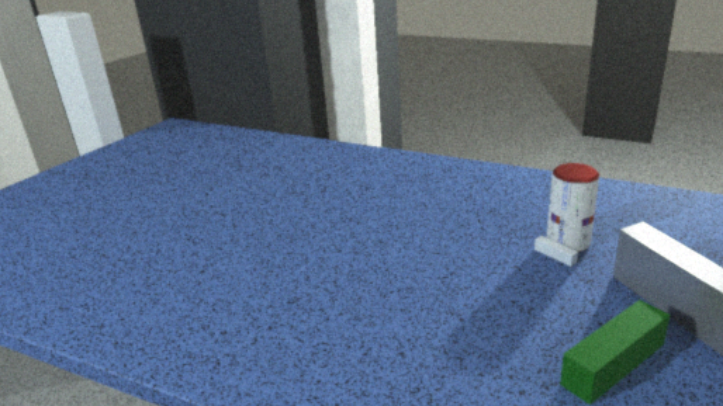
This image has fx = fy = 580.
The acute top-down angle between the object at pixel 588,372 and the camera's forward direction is 57 deg.
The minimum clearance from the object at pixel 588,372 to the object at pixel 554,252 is 14.8 centimeters.
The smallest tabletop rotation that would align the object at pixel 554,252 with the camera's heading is 35 deg.
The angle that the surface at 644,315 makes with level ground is 0 deg.
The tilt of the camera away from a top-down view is 63 deg.
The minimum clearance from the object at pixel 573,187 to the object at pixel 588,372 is 17.6 centimeters.
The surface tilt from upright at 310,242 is 90 deg.
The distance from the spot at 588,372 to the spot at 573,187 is 30.3 centimeters.
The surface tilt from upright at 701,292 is 0 deg.
